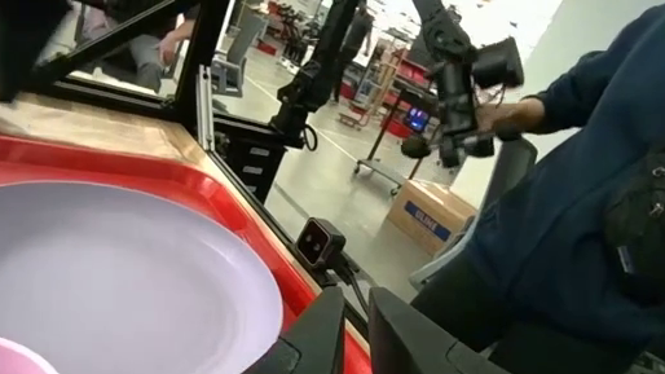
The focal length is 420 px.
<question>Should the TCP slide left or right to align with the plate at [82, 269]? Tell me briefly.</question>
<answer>Hmm, left.</answer>
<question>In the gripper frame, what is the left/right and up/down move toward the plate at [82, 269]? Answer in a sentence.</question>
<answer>You'd move 20.6 cm left and 8.6 cm down.</answer>
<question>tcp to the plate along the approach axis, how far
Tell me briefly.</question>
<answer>Around 21.1 cm forward.</answer>
